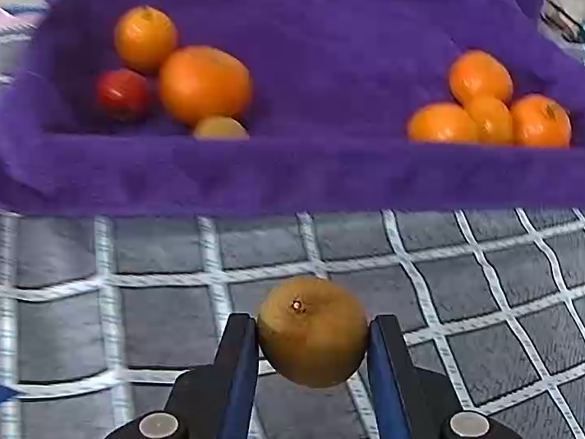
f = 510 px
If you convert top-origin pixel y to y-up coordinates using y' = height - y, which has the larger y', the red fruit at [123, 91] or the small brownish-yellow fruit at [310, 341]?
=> the red fruit
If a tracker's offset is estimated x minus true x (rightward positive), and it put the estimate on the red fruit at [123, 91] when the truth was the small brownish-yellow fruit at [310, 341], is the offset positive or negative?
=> negative
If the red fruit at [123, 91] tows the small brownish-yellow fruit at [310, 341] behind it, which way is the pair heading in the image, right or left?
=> left
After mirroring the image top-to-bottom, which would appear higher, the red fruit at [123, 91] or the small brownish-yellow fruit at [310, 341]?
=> the small brownish-yellow fruit
